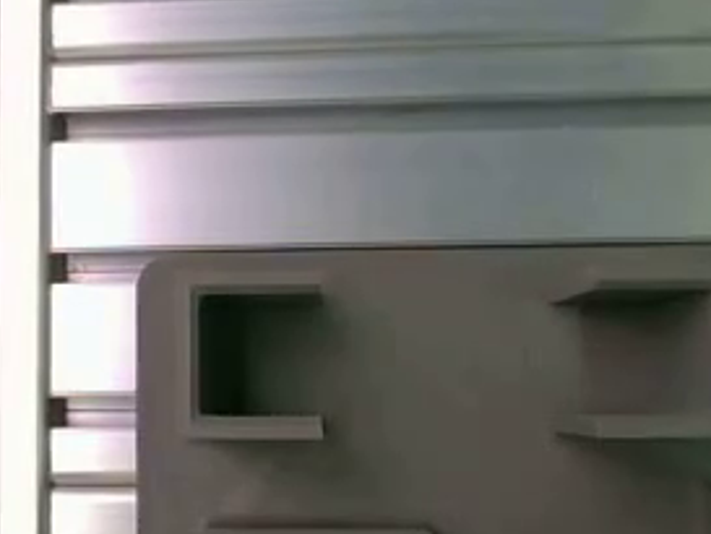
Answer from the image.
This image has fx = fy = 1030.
The estimated distance from the surface at column 675, row 82 to the surface at column 334, row 389 is 0.124 meters.
The camera sees the surface at column 100, row 394 at a depth of 0.274 meters.
The estimated depth of the surface at column 214, row 339 from the camera is 0.256 meters.
